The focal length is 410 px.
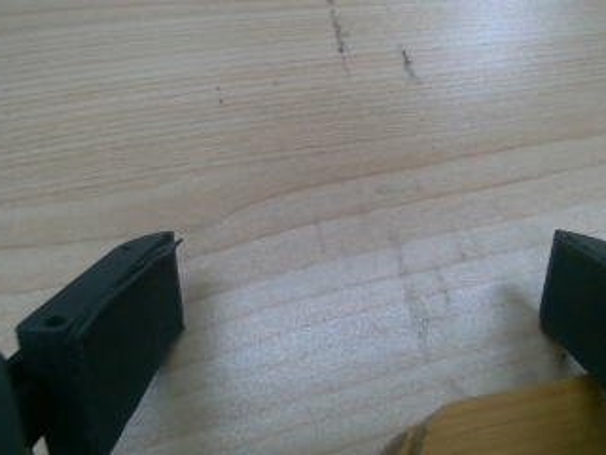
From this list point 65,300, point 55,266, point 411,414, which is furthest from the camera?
point 55,266

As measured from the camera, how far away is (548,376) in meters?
0.090

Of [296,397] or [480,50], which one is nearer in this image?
[296,397]

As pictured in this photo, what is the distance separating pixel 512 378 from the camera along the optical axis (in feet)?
0.297

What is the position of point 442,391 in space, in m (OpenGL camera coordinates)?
(0.031, -0.037, -0.090)

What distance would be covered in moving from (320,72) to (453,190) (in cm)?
6.0

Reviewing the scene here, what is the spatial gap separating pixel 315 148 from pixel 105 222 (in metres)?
0.062

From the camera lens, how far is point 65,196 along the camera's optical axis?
11.8 cm

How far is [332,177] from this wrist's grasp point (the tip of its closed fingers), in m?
0.023

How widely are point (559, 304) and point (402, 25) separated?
0.111 metres

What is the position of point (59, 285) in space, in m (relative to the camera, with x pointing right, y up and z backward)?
(-0.062, -0.015, -0.106)

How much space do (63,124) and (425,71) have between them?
11.8cm

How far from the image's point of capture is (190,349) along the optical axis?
9.7cm

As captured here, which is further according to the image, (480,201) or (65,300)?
(480,201)

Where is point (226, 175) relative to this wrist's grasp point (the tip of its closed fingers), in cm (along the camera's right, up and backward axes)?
(-3.6, 2.2, -0.7)

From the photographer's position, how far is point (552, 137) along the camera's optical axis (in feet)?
0.397

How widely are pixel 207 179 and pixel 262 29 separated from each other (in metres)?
0.065

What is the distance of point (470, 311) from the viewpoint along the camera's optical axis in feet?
0.321

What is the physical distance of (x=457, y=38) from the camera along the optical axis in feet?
0.467

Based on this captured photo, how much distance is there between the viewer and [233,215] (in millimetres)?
113

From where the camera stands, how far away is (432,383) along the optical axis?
91 mm

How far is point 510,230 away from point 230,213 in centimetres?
7.6

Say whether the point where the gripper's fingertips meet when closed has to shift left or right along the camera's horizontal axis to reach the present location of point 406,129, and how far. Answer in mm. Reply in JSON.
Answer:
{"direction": "right", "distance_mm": 17}

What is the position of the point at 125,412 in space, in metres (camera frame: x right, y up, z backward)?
(-0.030, -0.031, -0.070)

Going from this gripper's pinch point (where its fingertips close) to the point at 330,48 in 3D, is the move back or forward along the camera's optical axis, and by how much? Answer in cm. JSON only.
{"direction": "forward", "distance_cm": 2.9}

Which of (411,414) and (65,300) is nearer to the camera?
(65,300)

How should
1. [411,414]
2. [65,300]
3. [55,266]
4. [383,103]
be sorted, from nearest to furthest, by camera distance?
[65,300]
[411,414]
[55,266]
[383,103]
